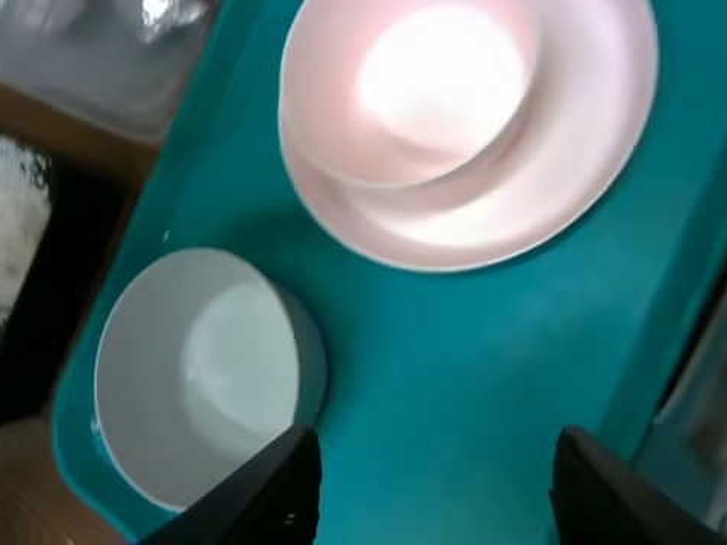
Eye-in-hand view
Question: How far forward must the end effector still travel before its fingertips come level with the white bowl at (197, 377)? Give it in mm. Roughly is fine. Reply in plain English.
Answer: It's 156 mm.

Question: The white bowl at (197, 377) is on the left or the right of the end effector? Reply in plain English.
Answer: Left, I think.

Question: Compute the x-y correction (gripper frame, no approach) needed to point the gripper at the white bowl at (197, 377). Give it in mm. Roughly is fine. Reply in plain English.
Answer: Move 137 mm to the left and 101 mm down.

